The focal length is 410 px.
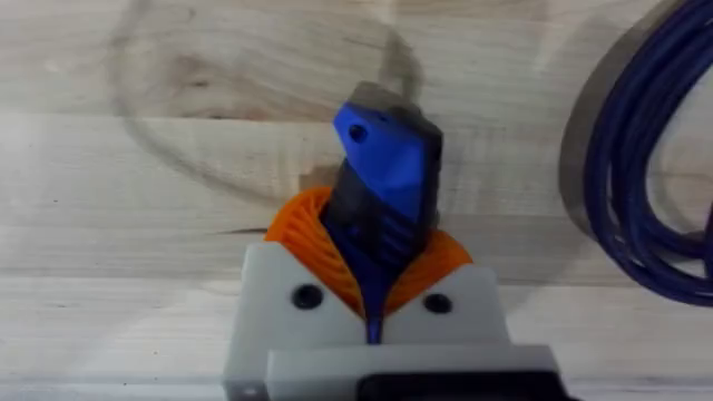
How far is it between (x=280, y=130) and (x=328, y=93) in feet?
0.091

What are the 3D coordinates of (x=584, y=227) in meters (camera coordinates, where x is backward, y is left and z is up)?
(-0.211, -0.115, -0.017)

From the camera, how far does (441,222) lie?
20.8 cm

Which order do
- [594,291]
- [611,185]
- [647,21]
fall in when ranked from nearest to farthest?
[647,21] → [611,185] → [594,291]

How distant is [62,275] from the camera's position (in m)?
0.220

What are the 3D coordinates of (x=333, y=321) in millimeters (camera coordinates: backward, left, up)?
(-134, 9, -42)

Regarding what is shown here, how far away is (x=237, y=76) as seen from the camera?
0.171 m

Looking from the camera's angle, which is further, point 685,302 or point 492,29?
point 685,302

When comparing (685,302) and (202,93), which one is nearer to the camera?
(202,93)

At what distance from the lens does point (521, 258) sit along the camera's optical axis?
220mm

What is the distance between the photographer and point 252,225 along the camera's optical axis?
0.207 metres

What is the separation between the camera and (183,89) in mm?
173

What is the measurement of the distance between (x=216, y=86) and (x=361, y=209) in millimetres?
81

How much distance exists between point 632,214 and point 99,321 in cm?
28.7

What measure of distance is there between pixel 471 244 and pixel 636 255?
0.251 ft

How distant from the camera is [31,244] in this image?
209 mm

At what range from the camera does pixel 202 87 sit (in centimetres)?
17.3

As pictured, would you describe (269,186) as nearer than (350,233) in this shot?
No

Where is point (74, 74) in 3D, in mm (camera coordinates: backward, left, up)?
(-169, 119, 50)

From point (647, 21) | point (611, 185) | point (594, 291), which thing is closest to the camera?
point (647, 21)

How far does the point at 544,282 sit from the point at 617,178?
0.245 ft

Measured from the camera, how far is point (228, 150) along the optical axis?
187mm

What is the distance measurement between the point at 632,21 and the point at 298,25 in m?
0.134
